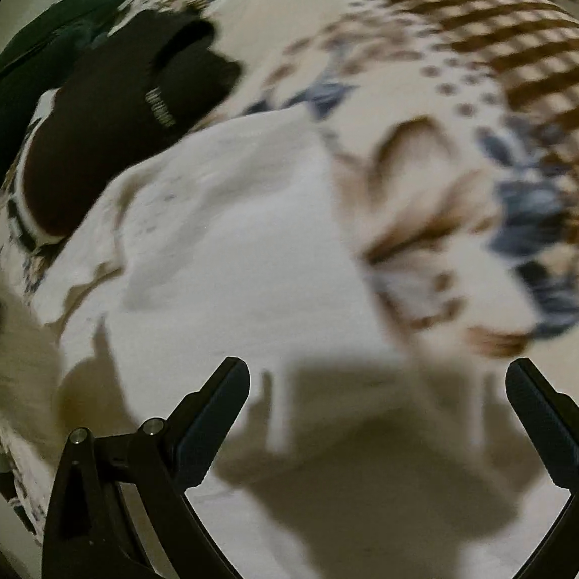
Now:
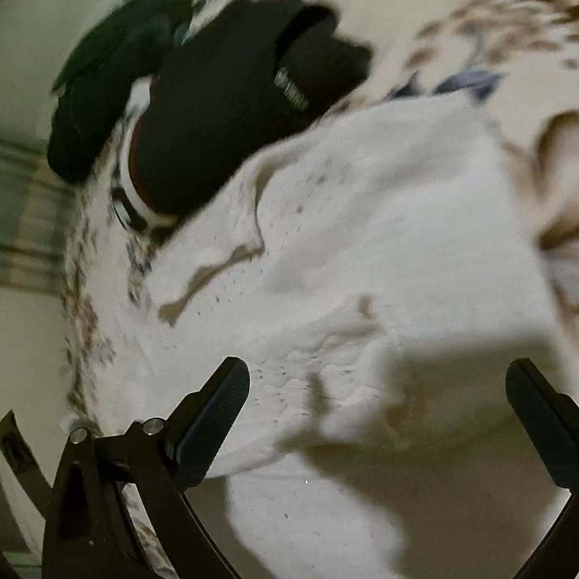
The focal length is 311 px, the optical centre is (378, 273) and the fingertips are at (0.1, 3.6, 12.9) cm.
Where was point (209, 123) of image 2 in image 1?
[89, 141]
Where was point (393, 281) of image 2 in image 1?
[223, 299]
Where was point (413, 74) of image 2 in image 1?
[270, 89]
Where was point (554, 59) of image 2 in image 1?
[413, 67]
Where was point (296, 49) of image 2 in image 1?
[171, 68]
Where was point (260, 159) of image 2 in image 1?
[125, 178]
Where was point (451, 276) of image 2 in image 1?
[273, 292]
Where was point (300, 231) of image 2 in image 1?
[150, 249]
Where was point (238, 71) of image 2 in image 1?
[120, 88]
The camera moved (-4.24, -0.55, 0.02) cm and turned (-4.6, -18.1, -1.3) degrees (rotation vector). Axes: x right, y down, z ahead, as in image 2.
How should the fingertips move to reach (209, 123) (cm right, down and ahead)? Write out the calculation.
Same point in image 1: (89, 141)
Lens distortion: too large to triangulate
Depth ≈ 23.2 cm
Right of the camera ≈ -15.7 cm
Down from the camera ≈ -13.8 cm
From the fingertips = (right, down, depth) − fingertips = (-15.7, -13.8, 23.2) − (0.1, 3.6, 12.9) = (-15.8, -17.4, 10.3) cm
Between the fingers? no
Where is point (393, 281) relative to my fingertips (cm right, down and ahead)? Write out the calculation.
Same point in image 1: (223, 299)
Lens distortion: too large to triangulate
Depth ≈ 17.5 cm
Right of the camera = (x − centre x) × depth / focal length = (393 − 378) × 17.5 / 311 = 0.8 cm
Down from the camera = (y − centre y) × depth / focal length = (281 − 273) × 17.5 / 311 = 0.5 cm
From the fingertips = (right, down, depth) − fingertips = (0.8, 0.5, 17.5) − (0.1, 3.6, 12.9) = (0.7, -3.1, 4.6) cm
Between the fingers? no
